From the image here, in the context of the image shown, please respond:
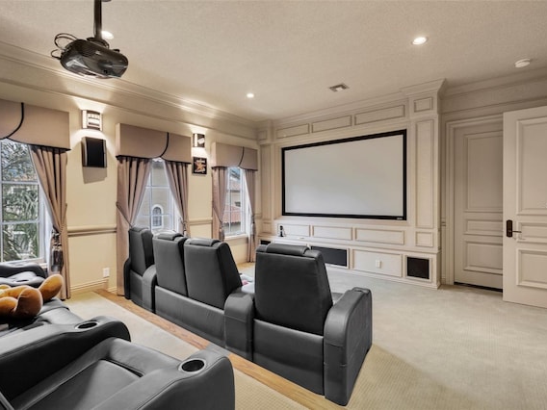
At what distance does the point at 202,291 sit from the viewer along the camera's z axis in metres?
2.40

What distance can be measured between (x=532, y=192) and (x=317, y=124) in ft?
10.4

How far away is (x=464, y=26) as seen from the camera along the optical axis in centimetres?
269

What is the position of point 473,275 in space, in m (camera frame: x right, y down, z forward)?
(2.78, 0.99, 4.20)

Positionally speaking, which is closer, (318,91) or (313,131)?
(318,91)

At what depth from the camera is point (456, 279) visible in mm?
4329

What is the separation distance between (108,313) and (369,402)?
2.53 metres

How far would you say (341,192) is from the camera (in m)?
5.14

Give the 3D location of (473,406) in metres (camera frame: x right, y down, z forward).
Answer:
(1.21, 1.23, 1.83)

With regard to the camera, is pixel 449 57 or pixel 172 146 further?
pixel 172 146

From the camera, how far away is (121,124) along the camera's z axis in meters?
3.82

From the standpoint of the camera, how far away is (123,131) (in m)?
3.81

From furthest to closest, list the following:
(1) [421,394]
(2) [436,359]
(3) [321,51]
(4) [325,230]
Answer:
(4) [325,230] → (3) [321,51] → (2) [436,359] → (1) [421,394]

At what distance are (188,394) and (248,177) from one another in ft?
16.7

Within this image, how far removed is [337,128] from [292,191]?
144cm

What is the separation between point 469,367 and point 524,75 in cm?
354

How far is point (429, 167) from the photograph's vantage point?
4.22 metres

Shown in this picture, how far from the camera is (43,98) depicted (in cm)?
322

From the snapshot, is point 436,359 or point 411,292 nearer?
point 436,359

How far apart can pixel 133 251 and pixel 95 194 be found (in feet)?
3.04

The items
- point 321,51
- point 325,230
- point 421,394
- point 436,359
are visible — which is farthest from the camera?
point 325,230

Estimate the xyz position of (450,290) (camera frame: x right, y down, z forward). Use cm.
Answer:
(240, 116, 408)

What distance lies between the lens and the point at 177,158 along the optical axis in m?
4.47
